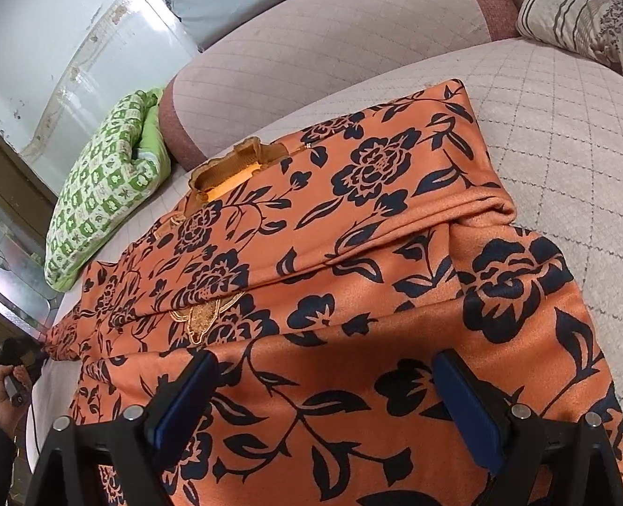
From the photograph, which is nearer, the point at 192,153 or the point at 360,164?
the point at 360,164

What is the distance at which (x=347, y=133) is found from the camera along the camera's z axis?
0.789ft

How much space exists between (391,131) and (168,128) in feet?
1.737

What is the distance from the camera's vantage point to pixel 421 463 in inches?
2.86

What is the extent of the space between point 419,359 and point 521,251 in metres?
0.067

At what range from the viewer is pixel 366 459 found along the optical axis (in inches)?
3.26

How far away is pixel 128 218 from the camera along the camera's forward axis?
54.8 cm

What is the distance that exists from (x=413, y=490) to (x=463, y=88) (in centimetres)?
27.2

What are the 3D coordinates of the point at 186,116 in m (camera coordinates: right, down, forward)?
(-0.259, -0.283, 0.507)

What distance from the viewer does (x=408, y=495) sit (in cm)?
6.6

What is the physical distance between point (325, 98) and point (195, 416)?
0.472 metres

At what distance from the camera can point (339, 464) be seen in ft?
0.280

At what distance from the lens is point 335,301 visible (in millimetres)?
144

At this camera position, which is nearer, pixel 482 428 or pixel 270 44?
pixel 482 428

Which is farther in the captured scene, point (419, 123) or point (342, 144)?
point (342, 144)

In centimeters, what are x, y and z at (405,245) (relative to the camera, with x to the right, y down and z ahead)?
(4.7, -0.4, 14.0)

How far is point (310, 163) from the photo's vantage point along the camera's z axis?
9.68 inches
